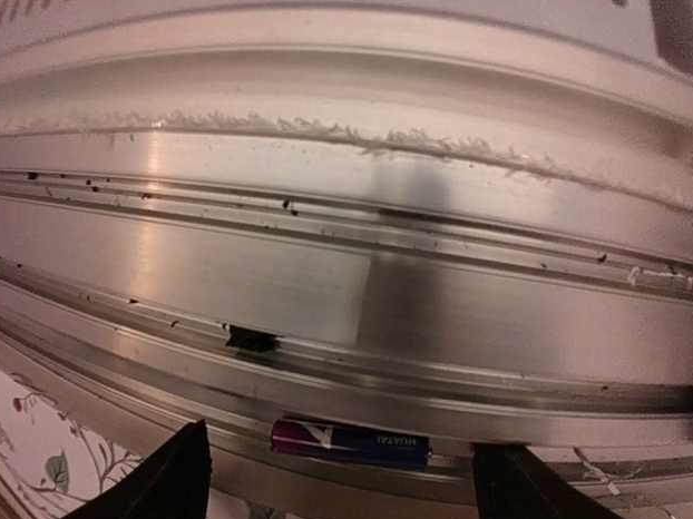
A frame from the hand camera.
At what distance from the camera does the spot at (313,495) appear? I need it in centimeters.
9.2 centimeters
Tell me how far into the scene the spot at (246,379) sits, measured from the camera. I need it in centimeters.
8.3 centimeters
What's the camera depth reading for the spot at (431,94)? I need it in centimeters.
6.5 centimeters
Quick one: depth of the spot at (331,312)? I need it in centimeters.
7.7 centimeters
Work out how far the spot at (96,468) is from the camera's viewpoint. I need it in centimeters.
10.2 centimeters
